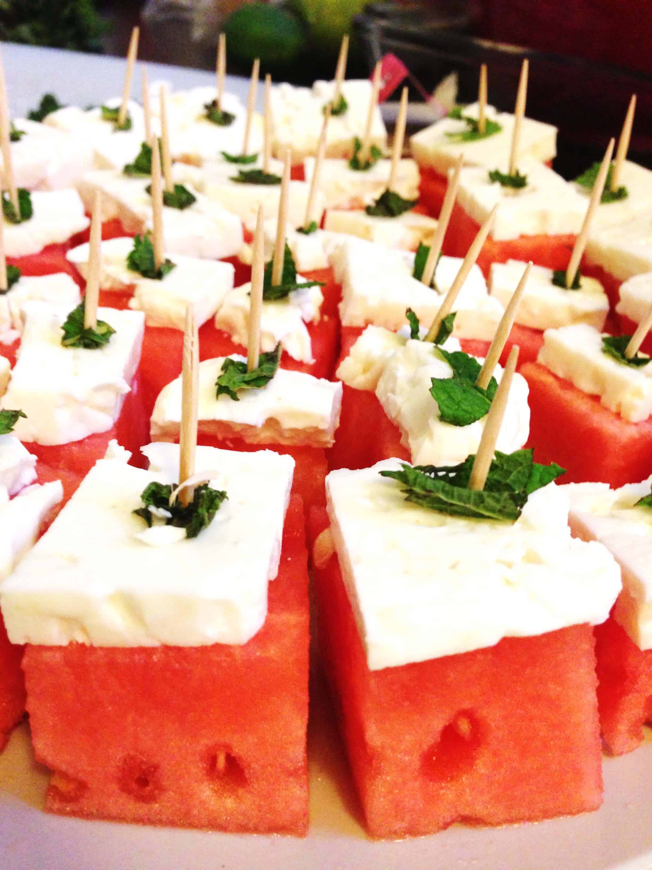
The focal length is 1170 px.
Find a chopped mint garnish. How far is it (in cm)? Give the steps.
Location: (477, 502)
Edges: (382, 476), (564, 472)
Size in the image = √((564 - 382)² + (476 - 472)²) = 182 px
Physical size ≈ 2.6 cm
Depth = focal length × physical size / size in the image = 1170 × 2.6 / 182 = 16.7 cm
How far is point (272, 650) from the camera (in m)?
0.16
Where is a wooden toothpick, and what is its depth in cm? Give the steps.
Location: (188, 404)
Edges: (184, 506), (191, 305)
Size in the image = √((191 - 184)² + (506 - 305)²) = 201 px
Physical size ≈ 2.7 cm
Depth = focal length × physical size / size in the image = 1170 × 2.7 / 201 = 15.7 cm
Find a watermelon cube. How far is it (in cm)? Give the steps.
Location: (184, 719)
Edges: (49, 766), (307, 680)
Size in the image = √((307 - 49)² + (766 - 680)²) = 272 px
Physical size ≈ 3.7 cm
Depth = focal length × physical size / size in the image = 1170 × 3.7 / 272 = 15.9 cm
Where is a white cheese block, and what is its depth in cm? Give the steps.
Location: (459, 572)
Edges: (339, 556), (618, 590)
Size in the image = √((618 - 339)² + (590 - 556)²) = 281 px
Physical size ≈ 3.8 cm
Depth = focal length × physical size / size in the image = 1170 × 3.8 / 281 = 15.8 cm
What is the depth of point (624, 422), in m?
0.21
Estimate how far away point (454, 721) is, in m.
0.16
